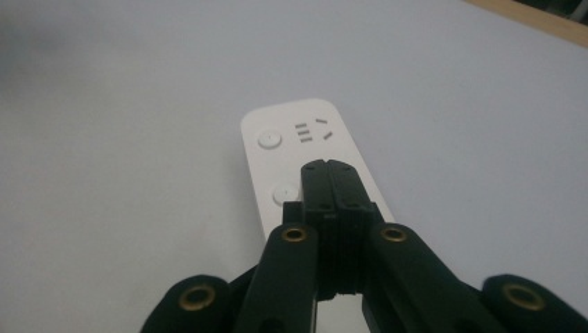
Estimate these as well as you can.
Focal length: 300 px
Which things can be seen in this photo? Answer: White power strip, black gripper, pale surface, wood-coloured edge
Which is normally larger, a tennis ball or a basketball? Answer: A basketball
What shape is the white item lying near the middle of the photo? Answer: It is a long rectangle with rounded corners.
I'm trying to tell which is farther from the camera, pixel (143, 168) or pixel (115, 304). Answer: pixel (143, 168)
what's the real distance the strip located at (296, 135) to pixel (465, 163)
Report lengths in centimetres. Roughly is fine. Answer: 13 cm
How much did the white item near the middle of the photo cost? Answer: Can't tell from the photo
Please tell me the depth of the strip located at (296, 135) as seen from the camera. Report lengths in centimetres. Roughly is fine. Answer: 19 cm
